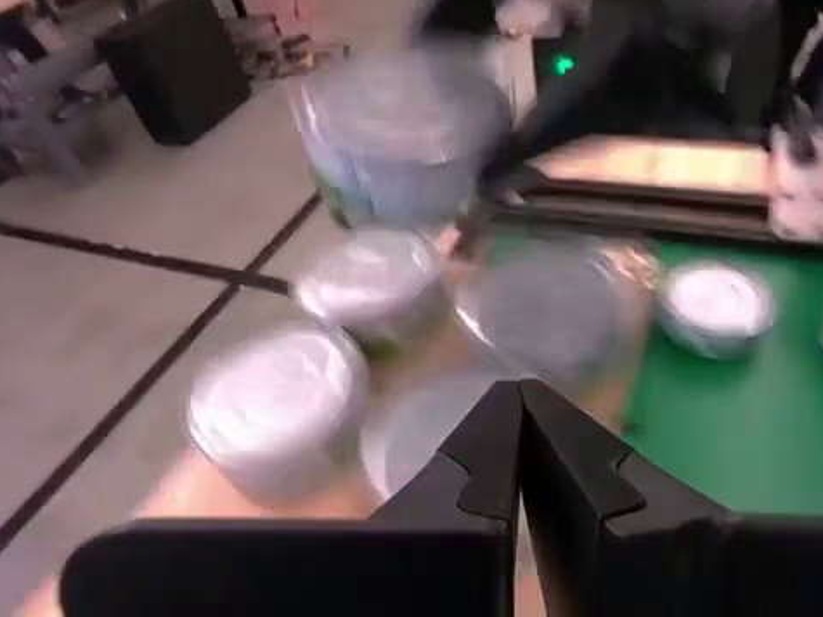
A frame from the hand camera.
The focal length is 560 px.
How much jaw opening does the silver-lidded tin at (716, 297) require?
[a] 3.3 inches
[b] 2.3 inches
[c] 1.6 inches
[a] 3.3 inches
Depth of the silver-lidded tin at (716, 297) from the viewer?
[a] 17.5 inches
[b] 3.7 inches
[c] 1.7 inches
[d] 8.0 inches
[a] 17.5 inches
